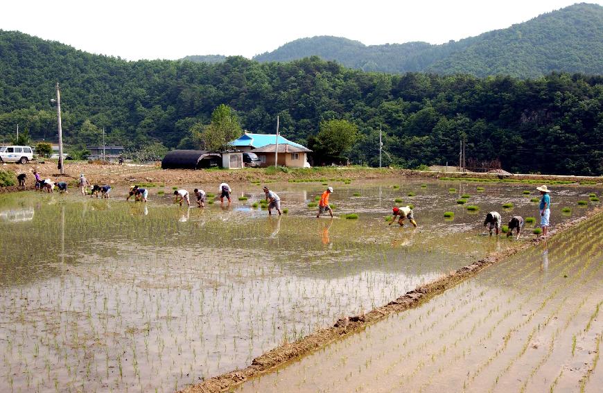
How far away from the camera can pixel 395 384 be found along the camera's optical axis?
696cm

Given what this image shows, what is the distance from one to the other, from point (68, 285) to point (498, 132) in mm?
69410

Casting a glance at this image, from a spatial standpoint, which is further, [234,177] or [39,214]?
[234,177]

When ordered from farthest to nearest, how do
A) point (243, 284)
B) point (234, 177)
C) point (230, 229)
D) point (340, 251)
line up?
point (234, 177) → point (230, 229) → point (340, 251) → point (243, 284)

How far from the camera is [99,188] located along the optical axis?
99.1 feet

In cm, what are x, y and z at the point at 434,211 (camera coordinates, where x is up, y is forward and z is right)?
(-70, 2577, 610)

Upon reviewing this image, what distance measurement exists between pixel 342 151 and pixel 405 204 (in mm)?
35852

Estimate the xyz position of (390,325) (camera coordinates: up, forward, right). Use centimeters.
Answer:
(-210, 919, 145)

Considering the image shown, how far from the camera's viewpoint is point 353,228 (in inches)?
781

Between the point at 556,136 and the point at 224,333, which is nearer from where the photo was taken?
the point at 224,333

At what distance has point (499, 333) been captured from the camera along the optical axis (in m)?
8.70

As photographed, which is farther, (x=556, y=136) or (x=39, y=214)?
(x=556, y=136)

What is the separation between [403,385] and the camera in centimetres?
694

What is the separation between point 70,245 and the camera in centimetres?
1583

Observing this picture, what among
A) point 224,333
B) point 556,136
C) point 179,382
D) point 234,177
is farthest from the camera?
point 556,136

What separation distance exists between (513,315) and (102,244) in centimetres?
1136

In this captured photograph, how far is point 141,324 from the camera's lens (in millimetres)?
8984

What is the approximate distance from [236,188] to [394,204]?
14.2 metres

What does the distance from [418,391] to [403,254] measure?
8455mm

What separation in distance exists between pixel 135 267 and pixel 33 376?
238 inches

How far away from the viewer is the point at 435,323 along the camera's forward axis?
30.5 feet

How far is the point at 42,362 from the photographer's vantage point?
294 inches

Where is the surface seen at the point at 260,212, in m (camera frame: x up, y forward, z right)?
(-0.69, 24.39, -1.76)
